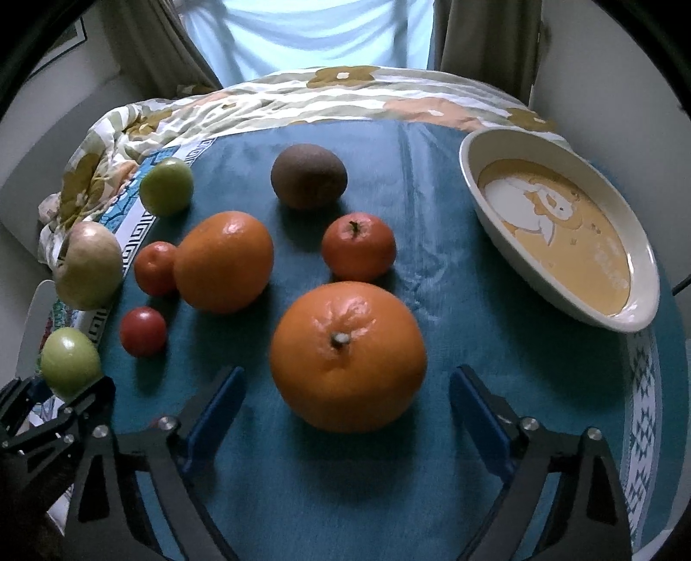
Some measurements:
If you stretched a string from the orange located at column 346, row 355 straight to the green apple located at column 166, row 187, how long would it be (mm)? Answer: 191 mm.
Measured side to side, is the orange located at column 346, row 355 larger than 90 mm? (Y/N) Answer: N.
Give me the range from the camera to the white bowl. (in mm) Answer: 169 mm.
